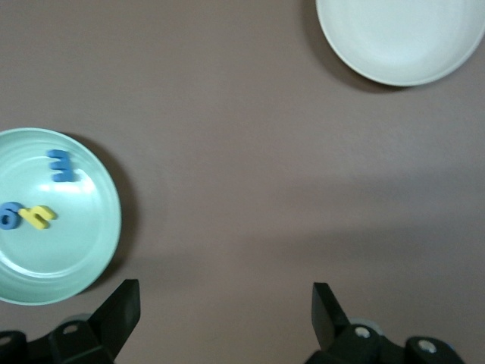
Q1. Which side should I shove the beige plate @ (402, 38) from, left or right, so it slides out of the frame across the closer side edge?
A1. left

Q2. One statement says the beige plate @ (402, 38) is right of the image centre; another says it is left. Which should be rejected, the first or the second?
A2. the second

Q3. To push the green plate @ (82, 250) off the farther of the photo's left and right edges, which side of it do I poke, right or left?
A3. left

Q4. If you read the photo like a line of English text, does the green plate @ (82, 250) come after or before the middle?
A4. before

